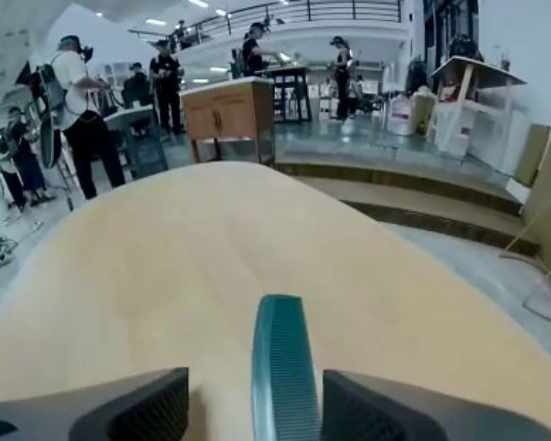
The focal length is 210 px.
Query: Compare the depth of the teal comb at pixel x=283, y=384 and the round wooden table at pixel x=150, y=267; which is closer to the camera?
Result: teal comb
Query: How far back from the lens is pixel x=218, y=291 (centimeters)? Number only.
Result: 15.9
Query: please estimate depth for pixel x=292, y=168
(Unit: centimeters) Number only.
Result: 152.5
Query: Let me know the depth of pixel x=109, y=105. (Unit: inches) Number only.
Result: 100.1
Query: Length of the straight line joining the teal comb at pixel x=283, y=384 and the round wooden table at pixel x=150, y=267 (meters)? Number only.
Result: 0.173
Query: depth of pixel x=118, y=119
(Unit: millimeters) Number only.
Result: 1686
